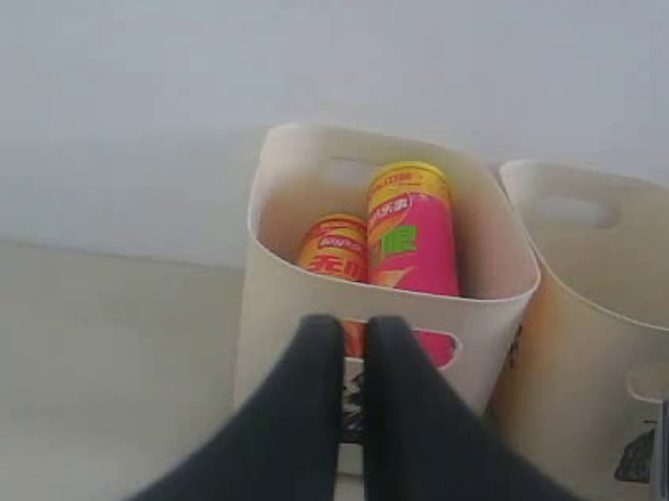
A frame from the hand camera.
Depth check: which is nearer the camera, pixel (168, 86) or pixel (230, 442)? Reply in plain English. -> Closer: pixel (230, 442)
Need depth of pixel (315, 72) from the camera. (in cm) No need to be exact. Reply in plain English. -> Approximately 61 centimeters.
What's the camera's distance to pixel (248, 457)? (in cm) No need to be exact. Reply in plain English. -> The camera is 8 centimeters from pixel (248, 457).
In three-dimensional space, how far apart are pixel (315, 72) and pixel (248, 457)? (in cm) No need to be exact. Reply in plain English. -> Straight line: 55 centimeters.
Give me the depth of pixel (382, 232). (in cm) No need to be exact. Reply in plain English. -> 57 centimeters, roughly.
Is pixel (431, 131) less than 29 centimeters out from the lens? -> nope
